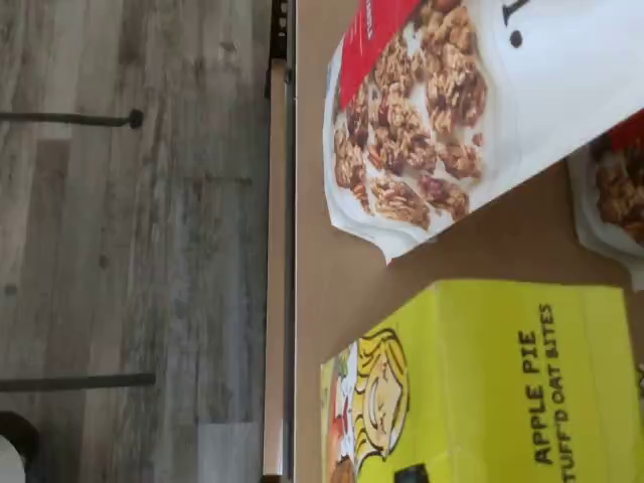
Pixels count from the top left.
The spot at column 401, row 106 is ninety-four millimetres above the table.
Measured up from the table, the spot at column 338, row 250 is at zero millimetres.
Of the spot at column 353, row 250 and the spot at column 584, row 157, the spot at column 353, row 250 is lower.
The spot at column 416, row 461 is one hundred thirty-six millimetres above the table.
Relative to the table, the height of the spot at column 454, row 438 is one hundred fifty-two millimetres.
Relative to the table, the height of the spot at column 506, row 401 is one hundred fifty-four millimetres.
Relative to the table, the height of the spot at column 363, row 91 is seventy millimetres.
